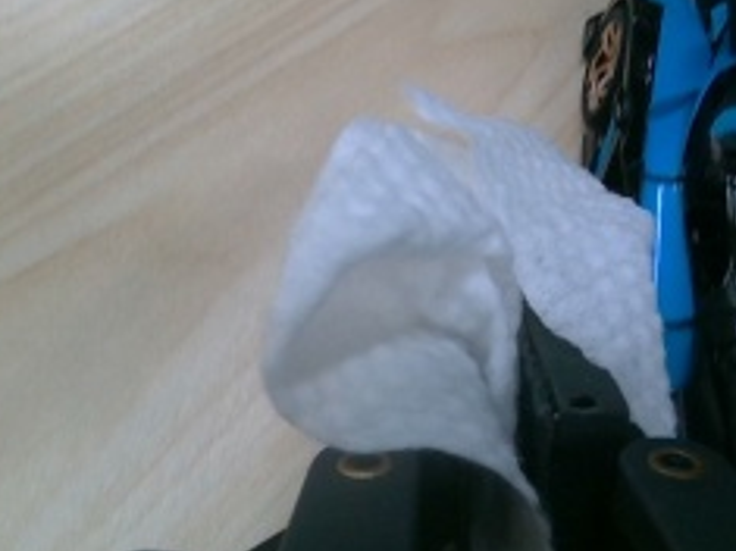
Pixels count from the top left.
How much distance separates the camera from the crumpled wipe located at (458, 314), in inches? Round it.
Roughly 3 in
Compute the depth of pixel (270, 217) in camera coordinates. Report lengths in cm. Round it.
Roughly 13 cm
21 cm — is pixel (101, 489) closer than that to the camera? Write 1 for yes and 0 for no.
1
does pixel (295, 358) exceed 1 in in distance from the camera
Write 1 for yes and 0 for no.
1
